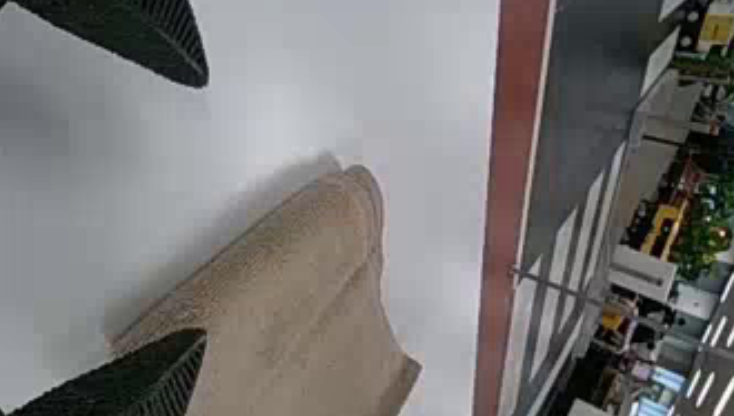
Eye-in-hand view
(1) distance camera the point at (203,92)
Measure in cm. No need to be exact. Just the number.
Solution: 24
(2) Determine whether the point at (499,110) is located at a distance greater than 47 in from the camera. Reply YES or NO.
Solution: YES
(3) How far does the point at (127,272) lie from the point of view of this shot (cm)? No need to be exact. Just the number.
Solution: 23
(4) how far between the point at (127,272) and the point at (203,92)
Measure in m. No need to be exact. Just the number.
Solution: 0.09
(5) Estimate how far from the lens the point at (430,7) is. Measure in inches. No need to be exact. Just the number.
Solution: 14
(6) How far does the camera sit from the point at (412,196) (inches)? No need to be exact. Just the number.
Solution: 17
